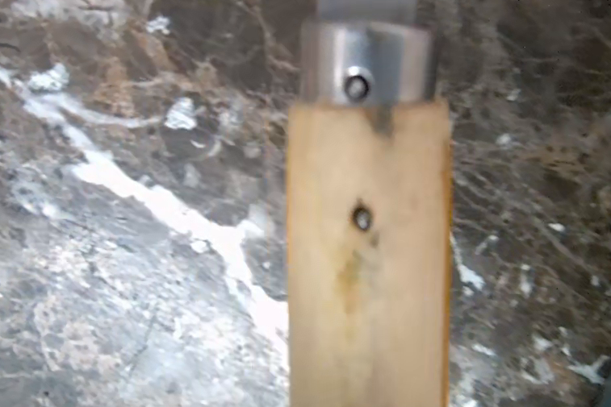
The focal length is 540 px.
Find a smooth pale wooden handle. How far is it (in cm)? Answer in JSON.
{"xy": [369, 161], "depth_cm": 6.1}
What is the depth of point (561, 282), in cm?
19.1
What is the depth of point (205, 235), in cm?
17.7
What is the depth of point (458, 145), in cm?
18.0
